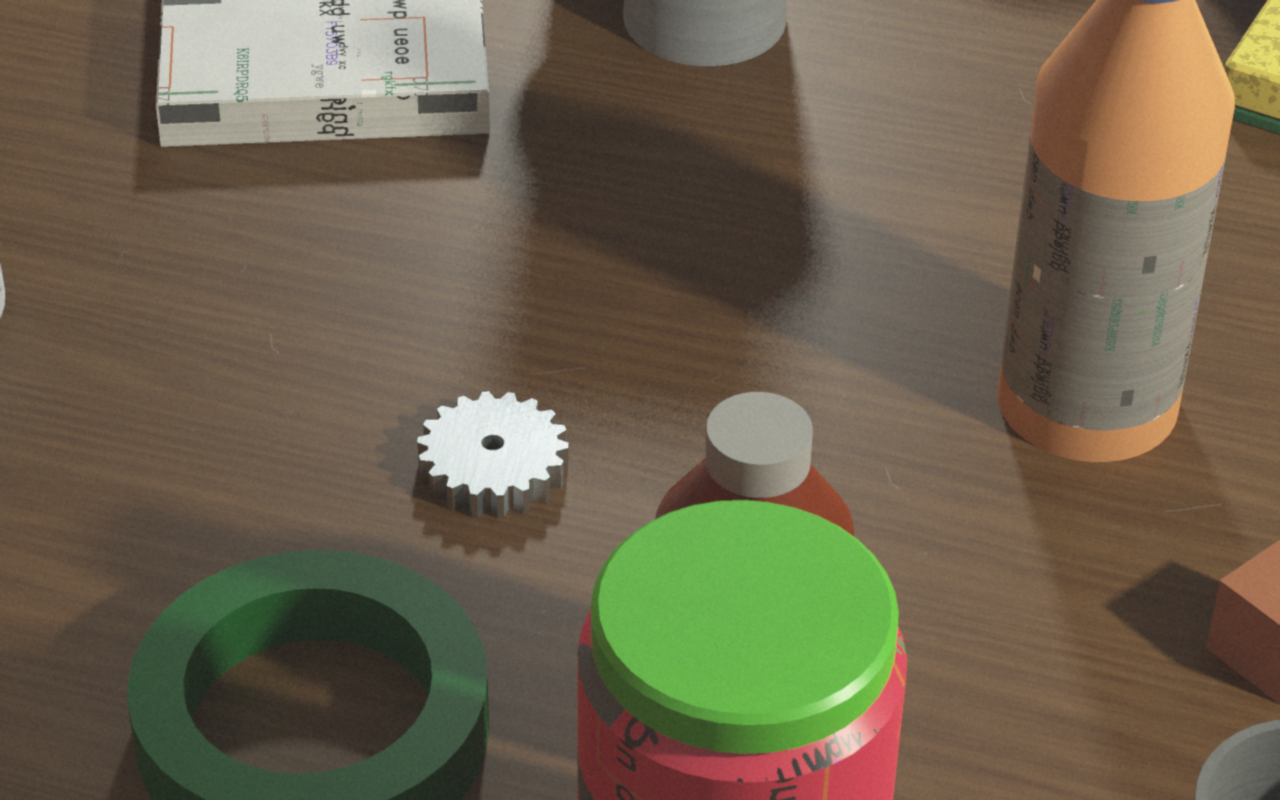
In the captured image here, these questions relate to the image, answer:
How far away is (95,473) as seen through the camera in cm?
102.9

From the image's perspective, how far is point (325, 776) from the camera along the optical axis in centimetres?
90.2

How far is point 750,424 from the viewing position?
860 millimetres

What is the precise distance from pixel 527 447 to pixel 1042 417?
0.176m

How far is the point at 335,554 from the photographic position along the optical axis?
0.969 metres

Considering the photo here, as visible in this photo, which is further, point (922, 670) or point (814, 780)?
point (922, 670)

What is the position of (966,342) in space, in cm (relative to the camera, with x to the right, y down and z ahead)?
(11.7, -2.1, 108.5)

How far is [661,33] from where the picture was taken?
1200mm

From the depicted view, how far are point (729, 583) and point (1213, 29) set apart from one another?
0.517 metres

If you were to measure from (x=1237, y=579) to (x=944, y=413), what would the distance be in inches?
5.51

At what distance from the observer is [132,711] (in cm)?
92.0

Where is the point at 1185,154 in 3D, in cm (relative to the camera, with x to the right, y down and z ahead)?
(17.1, -7.7, 95.3)

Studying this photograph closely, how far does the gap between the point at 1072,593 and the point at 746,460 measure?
7.45 inches

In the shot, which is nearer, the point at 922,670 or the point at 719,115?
the point at 922,670

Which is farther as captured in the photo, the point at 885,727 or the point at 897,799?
the point at 897,799

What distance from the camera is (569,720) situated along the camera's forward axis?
951 mm

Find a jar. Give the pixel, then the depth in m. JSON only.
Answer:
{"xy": [740, 662], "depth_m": 0.777}

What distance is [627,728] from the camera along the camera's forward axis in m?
0.783
